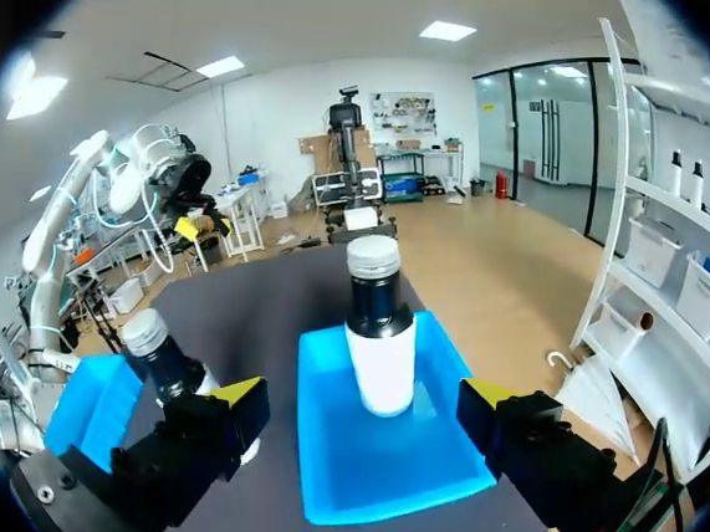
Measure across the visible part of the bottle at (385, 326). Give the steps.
Real size ~ 5.8 cm
Edges: (346, 326), (414, 326)
Apparent size = 414 - 346 = 68 px
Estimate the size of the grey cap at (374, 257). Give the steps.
Real size ~ 3.8 cm
Edges: (347, 257), (399, 257)
Apparent size = 399 - 347 = 52 px
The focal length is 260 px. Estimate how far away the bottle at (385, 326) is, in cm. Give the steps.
Distance from the camera = focal length * real size / apparent size = 260 * 5.8 / 68 = 22.2 cm
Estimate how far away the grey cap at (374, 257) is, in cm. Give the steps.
Distance from the camera = focal length * real size / apparent size = 260 * 3.8 / 52 = 19.0 cm
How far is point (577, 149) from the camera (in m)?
2.177
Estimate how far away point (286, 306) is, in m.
0.493
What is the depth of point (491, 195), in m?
3.953
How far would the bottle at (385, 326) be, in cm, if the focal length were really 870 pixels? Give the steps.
Distance from the camera = focal length * real size / apparent size = 870 * 5.8 / 68 = 74.2 cm
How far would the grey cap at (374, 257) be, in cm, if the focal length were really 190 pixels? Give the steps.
Distance from the camera = focal length * real size / apparent size = 190 * 3.8 / 52 = 13.9 cm
